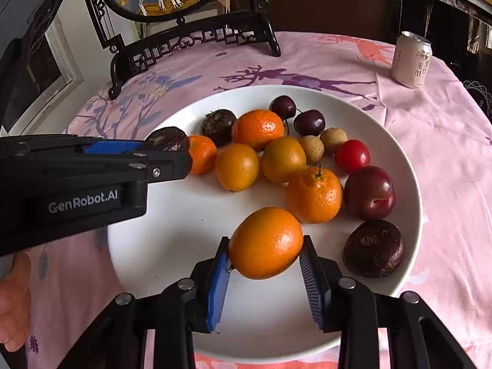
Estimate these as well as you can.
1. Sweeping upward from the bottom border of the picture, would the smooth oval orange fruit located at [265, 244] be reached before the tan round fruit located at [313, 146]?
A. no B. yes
B. yes
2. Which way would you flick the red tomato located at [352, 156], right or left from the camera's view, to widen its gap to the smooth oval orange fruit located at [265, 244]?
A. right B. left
A. right
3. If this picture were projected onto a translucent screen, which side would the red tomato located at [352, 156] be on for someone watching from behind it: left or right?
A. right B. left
B. left
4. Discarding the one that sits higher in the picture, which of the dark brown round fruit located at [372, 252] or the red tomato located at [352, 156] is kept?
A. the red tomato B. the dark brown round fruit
B. the dark brown round fruit
